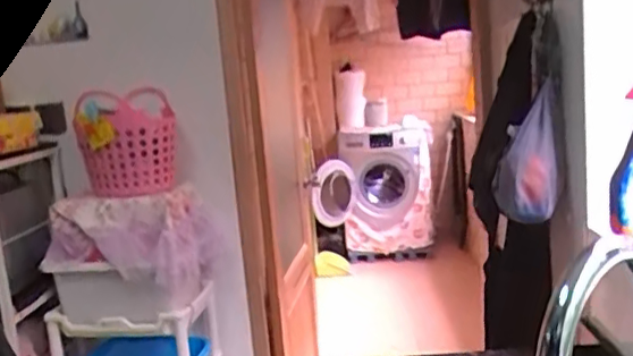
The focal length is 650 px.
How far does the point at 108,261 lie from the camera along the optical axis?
1664mm

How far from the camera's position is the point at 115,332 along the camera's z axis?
1740 millimetres

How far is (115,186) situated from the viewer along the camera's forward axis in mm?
1758

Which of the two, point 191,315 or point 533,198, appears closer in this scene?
point 533,198

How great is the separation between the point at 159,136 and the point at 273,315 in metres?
0.75

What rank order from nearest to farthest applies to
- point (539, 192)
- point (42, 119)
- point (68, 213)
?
1. point (539, 192)
2. point (68, 213)
3. point (42, 119)

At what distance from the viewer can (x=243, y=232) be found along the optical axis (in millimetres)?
1968

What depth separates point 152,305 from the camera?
1.70 m

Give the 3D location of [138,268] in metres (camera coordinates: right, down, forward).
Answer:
(-0.443, 0.225, 1.628)

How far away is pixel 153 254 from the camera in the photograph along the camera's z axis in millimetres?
1620

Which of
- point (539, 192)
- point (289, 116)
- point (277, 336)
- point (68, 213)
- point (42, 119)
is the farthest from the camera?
point (289, 116)

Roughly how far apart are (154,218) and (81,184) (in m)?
0.32

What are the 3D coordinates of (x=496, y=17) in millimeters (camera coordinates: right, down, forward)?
(388, -346, 1409)

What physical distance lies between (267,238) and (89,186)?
0.54m

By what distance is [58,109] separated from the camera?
6.117 feet

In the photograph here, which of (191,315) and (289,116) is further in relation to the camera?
(289,116)

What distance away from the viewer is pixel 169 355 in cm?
174.2

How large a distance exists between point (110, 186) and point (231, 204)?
0.35 meters

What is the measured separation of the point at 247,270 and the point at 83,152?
60.7 centimetres

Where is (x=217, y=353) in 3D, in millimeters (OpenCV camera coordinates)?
(-293, 518, 1929)

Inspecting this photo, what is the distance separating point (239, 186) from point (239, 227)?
13.1cm

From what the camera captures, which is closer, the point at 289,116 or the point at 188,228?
the point at 188,228

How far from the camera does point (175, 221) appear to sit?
5.447 ft
